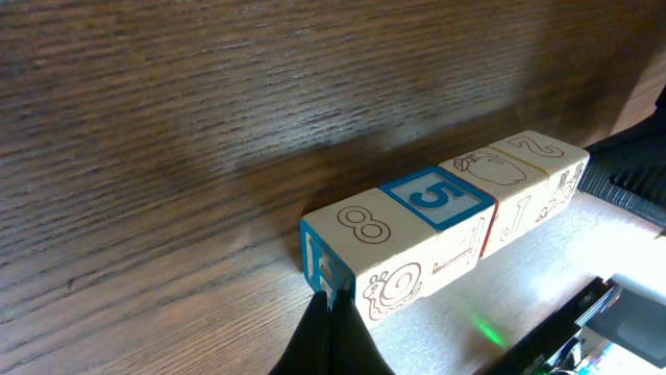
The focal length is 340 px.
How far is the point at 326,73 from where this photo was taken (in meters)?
0.090

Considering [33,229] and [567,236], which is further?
[567,236]

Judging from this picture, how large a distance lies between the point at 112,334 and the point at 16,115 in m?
0.063

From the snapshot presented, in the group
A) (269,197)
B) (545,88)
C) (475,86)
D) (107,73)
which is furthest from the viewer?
(545,88)

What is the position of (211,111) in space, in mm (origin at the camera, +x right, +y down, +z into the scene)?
(-28, -18, 79)

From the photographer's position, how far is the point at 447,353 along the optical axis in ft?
0.866

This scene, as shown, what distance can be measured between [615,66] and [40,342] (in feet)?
0.882

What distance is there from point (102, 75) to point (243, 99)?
28 mm

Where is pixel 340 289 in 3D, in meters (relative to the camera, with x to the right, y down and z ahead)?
(0.002, 0.028, 0.094)

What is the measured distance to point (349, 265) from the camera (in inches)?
3.55

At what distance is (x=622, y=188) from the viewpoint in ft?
0.528

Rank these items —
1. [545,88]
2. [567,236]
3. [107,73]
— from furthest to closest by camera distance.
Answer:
[567,236]
[545,88]
[107,73]

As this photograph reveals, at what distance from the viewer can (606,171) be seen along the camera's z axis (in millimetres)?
159

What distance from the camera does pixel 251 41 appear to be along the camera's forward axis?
0.251 ft

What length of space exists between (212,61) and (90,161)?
0.109ft

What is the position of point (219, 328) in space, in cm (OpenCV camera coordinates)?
(-3.9, 4.8, 11.4)

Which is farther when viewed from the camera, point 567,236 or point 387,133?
point 567,236

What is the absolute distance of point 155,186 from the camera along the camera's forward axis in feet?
0.264

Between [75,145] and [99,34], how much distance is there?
0.022m

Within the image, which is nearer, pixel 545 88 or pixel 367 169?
pixel 367 169

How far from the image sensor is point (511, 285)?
0.887 feet

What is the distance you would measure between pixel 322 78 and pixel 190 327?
0.284ft

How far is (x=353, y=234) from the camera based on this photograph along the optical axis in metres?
0.100
